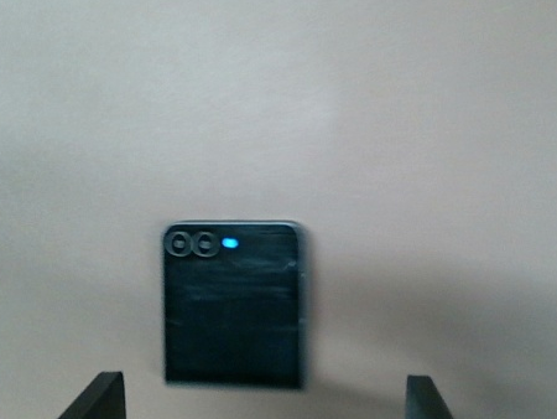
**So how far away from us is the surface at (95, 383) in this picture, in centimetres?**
Around 14.1cm

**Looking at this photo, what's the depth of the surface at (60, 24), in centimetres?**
Around 26.4cm

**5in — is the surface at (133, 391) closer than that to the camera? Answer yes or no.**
No

